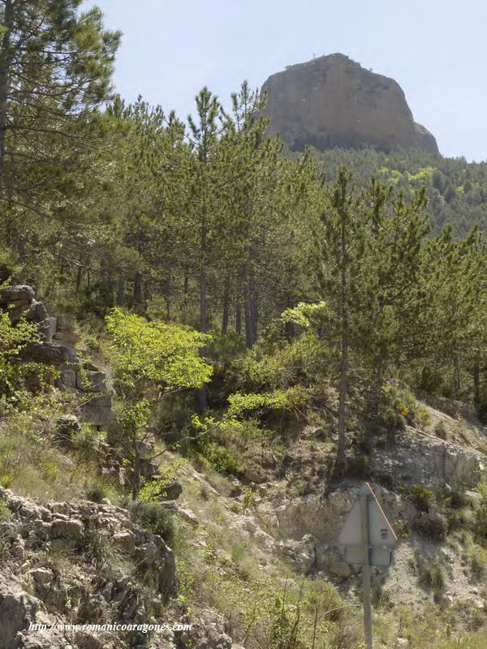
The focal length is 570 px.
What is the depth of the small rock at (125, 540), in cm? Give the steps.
Edges: (128, 530), (128, 553)
True span ≈ 28.3 cm
Apparent span = 553 - 530 = 23 px
Distance from the camera = focal length × true span / apparent span = 570 × 28.3 / 23 = 701.3 cm
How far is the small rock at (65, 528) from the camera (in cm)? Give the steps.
Edges: (50, 528), (83, 530)
True span ≈ 37.5 cm
Apparent span = √((83 - 50)² + (530 - 528)²) = 33 px
Distance from the camera = focal length × true span / apparent span = 570 × 37.5 / 33 = 647.7 cm
